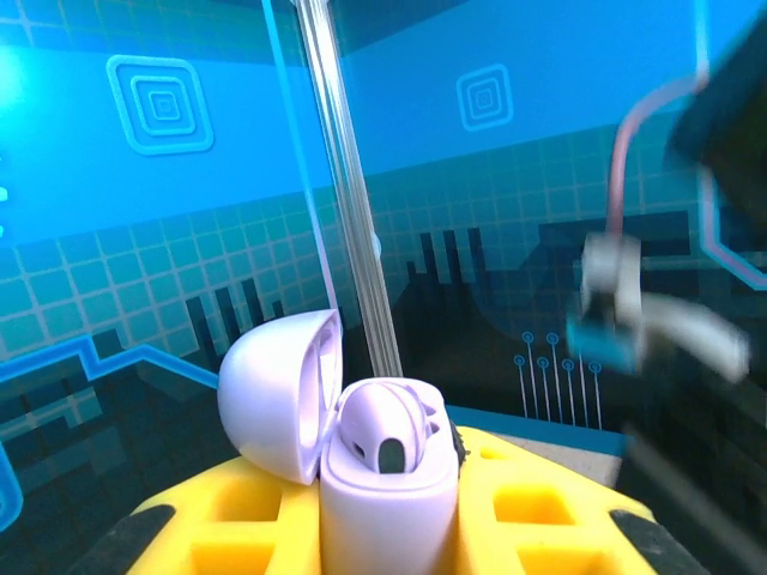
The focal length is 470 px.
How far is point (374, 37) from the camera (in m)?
0.70
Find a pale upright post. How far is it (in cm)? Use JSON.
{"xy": [342, 180], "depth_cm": 78.3}
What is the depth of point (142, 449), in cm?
54.5
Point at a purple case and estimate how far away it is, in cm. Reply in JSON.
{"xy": [390, 509], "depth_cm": 5.7}
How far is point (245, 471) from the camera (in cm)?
6.6
